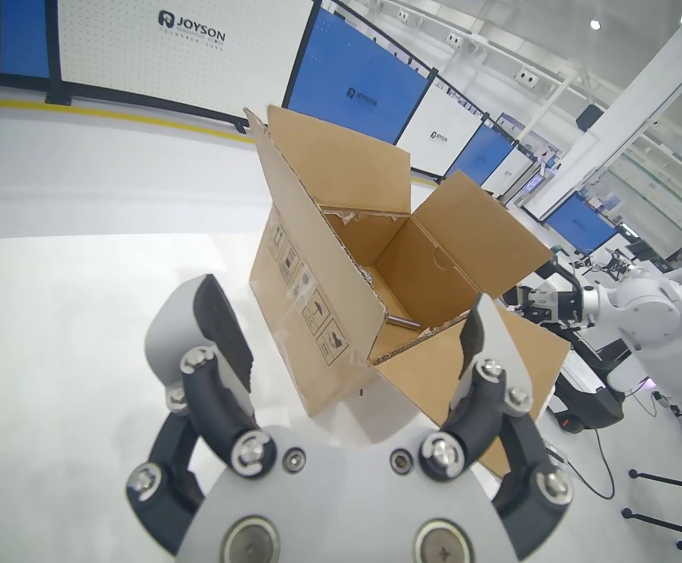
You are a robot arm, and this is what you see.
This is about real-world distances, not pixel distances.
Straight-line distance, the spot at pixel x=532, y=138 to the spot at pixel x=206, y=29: 19.7 ft.
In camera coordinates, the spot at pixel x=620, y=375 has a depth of 4.4 ft.
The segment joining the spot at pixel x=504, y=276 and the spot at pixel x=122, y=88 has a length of 8.0 ft.
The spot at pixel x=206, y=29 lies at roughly 5.0 ft from the camera.
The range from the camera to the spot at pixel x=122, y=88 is 5.0 ft.
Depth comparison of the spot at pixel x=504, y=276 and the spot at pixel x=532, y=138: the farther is the spot at pixel x=532, y=138.
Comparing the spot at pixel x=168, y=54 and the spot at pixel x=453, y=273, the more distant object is the spot at pixel x=168, y=54.
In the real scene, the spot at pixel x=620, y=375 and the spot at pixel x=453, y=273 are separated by 5.6 ft, point to point.
